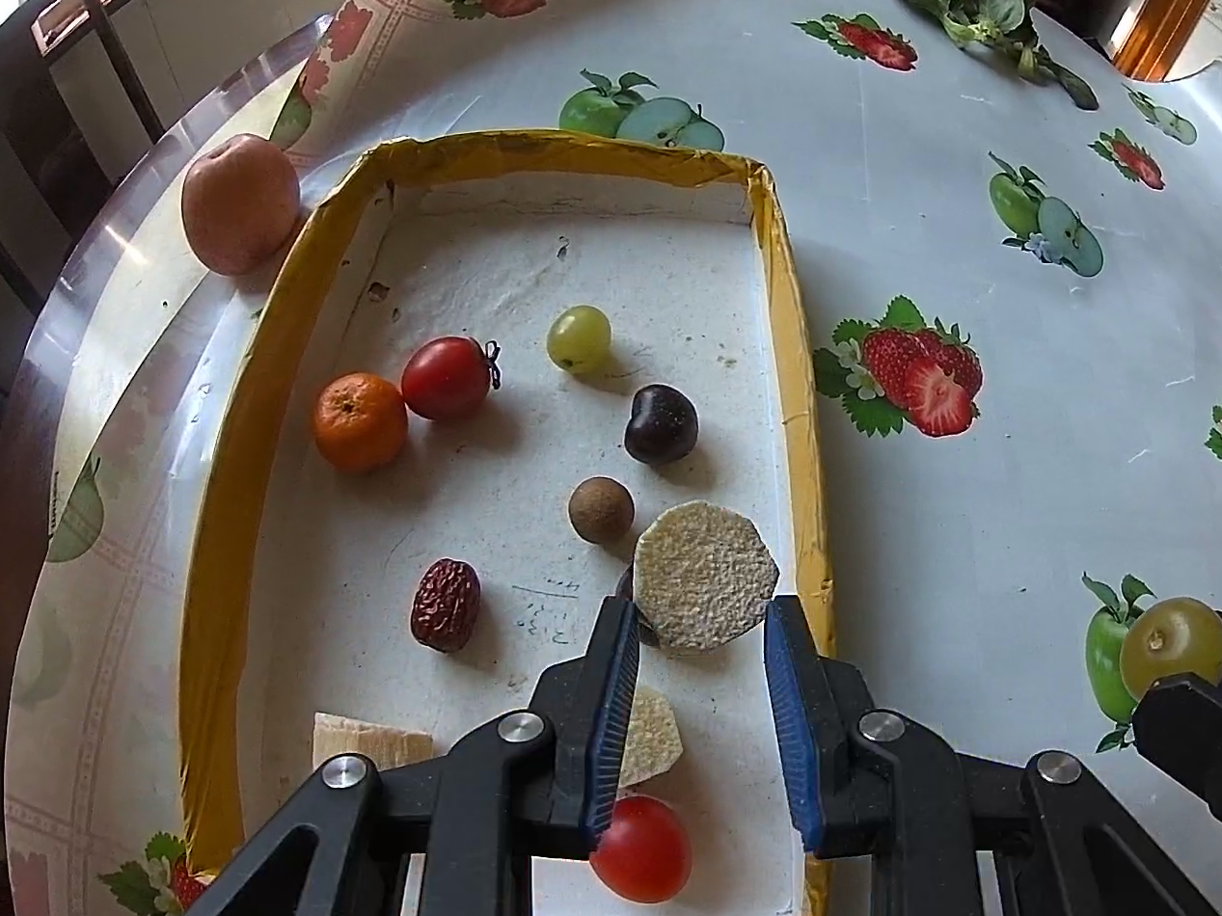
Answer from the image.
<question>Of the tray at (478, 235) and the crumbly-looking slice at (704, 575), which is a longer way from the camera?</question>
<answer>The tray lies farther out.</answer>
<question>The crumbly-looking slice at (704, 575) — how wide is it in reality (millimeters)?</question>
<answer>28 mm wide.</answer>
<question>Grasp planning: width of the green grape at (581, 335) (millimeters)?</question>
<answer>23 mm, roughly.</answer>
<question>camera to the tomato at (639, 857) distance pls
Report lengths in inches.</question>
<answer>Maybe 5.1 in.</answer>
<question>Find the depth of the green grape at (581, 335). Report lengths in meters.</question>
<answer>Close to 0.210 m.</answer>
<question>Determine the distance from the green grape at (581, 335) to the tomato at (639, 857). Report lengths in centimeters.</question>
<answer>It comes to 17.2 cm.</answer>
